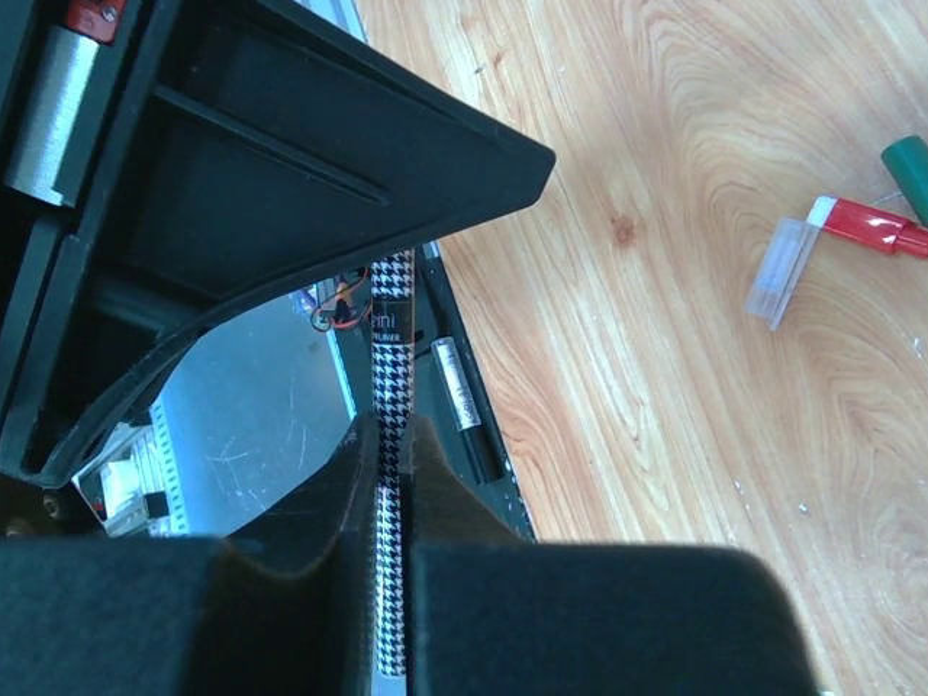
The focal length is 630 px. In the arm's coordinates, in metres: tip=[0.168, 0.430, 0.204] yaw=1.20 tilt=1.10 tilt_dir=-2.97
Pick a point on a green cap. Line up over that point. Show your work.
Green cap: at (925, 184)
Going straight down, the gripper lands at: (702, 389)
Gap right in the picture ≈ 0.080 m
Gap up in the picture ≈ 0.075 m
Picture right, in the arm's axes = (cos(yaw), sin(yaw)) = (cos(1.20), sin(1.20)) = (0.362, 0.932)
Picture up, in the arm's axes = (-sin(yaw), cos(yaw)) = (-0.932, 0.362)
Move = gap right × picture right + gap up × picture up = 0.080 × (0.362, 0.932) + 0.075 × (-0.932, 0.362) = (-0.041, 0.102) m
Goal = tip + move = (0.168, 0.430) + (-0.041, 0.102) = (0.127, 0.532) m
Length of the move = √((-0.041)² + 0.102²) = 0.110 m
Lined up before the move (within 0.02 m)? 0.110 ≥ 0.02, so no
